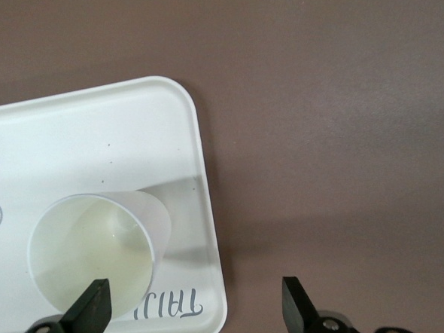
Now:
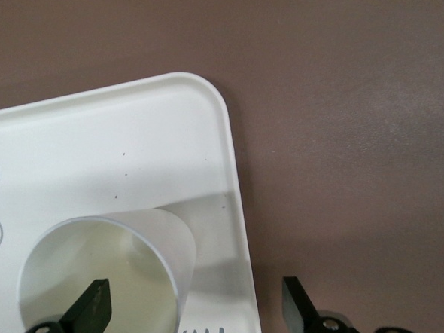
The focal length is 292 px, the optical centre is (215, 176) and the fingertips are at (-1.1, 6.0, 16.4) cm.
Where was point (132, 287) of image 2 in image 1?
[118, 255]
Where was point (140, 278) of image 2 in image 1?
[124, 248]
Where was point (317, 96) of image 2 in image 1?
[270, 96]
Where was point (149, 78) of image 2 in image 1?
[128, 81]
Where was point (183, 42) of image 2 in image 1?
[158, 49]
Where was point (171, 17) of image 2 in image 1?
[148, 27]
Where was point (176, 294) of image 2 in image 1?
[153, 261]
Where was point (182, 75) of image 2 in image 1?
[156, 79]
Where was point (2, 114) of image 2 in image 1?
out of view
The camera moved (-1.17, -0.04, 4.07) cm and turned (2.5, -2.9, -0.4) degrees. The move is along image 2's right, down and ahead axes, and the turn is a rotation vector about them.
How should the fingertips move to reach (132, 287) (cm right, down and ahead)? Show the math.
Same point in image 1: (118, 255)
Lens distortion: small
Without the rotation = (118, 255) rotated by (-2.5, 2.9, 0.4) degrees = (132, 267)
Disparity in y = 267 - 287 = -20 px
Pixels from centre = 267 - 176 = 91 px
Depth = (focal length * move down - pixels from centre * move ahead) / disparity = (292 * (-0.04) - 91 * 4.07) / (-20) = (-11.68 - 370.37) / (-20) = -382.05 / (-20) = 19.1 cm
Right of the camera = (x - centre x) * depth / focal length = (132 - 215) * 19.1 / 292 = -5.4 cm
Down from the camera = (y - centre y) * depth / focal length = (287 - 176) * 19.1 / 292 = 7.3 cm
Offset = (right, down, depth) - fingertips = (-5.4, 7.3, 19.1) - (-1.1, 6.0, 16.4) = (-4.3, 1.3, 2.7) cm
Between the fingers? no
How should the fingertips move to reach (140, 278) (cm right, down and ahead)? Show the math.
Same point in image 1: (124, 248)
Lens distortion: small
Without the rotation = (124, 248) rotated by (-2.5, 2.9, 0.4) degrees = (138, 260)
Disparity in y = 260 - 278 = -18 px
Pixels from centre = 260 - 176 = 84 px
Depth = (focal length * move down - pixels from centre * move ahead) / disparity = (292 * (-0.04) - 84 * 4.07) / (-18) = (-11.68 - 341.88) / (-18) = -353.56 / (-18) = 19.6 cm
Right of the camera = (x - centre x) * depth / focal length = (140 - 215) * 19.6 / 292 = -5.0 cm
Down from the camera = (y - centre y) * depth / focal length = (278 - 176) * 19.6 / 292 = 6.8 cm
Offset = (right, down, depth) - fingertips = (-5.0, 6.8, 19.6) - (-1.1, 6.0, 16.4) = (-3.9, 0.8, 3.2) cm
Between the fingers? no
